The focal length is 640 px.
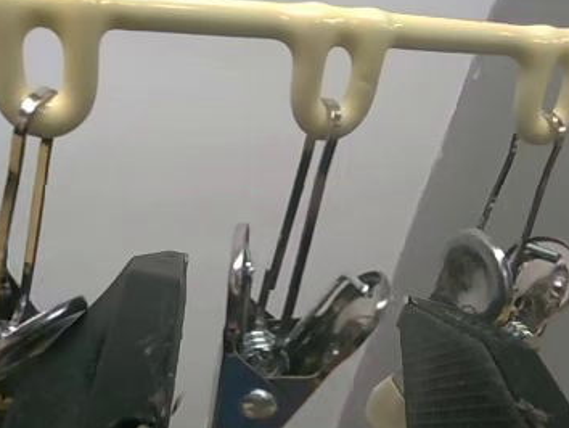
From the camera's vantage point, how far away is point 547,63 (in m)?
0.14

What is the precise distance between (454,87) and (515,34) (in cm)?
81.6

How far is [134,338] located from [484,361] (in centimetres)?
4.2

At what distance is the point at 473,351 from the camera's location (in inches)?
3.16

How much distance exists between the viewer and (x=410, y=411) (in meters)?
0.09

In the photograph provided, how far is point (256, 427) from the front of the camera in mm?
104

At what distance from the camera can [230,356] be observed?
94mm

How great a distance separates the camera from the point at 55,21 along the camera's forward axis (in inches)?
3.74

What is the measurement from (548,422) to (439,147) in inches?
35.67

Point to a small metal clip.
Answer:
(275, 359)

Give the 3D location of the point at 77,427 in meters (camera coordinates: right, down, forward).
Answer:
(-0.020, 0.021, 0.060)

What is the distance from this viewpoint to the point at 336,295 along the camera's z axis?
0.12 m

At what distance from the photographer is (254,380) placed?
0.09 metres

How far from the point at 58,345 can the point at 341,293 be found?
0.06 meters

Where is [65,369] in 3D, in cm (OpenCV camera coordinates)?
(-2.4, 1.7, 6.7)
